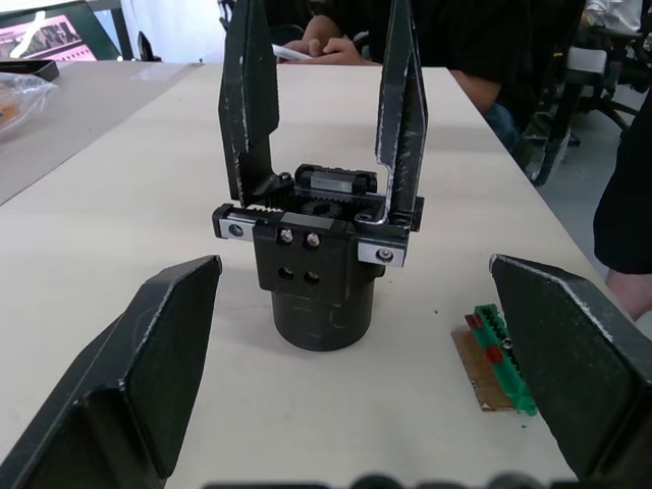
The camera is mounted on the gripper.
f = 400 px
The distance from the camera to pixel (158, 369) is 6.7 cm.
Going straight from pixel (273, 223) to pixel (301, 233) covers 1.2 cm.
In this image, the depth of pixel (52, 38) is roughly 84.5 cm.
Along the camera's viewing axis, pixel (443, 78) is 59.0 cm out.
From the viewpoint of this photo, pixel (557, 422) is 7.3 cm away.
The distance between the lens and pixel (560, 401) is 7.3 cm.
